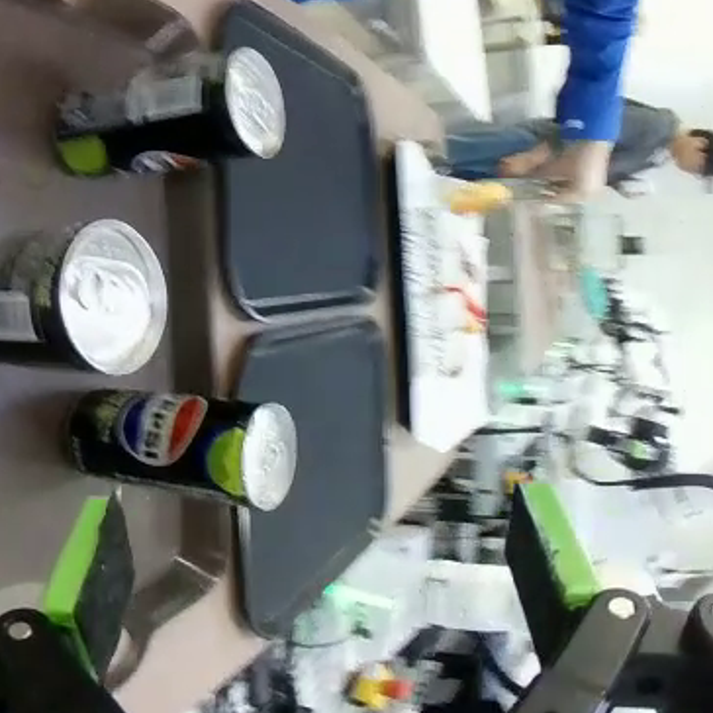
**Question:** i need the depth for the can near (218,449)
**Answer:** Roughly 13 inches

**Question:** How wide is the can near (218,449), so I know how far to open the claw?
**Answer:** Roughly 2 inches

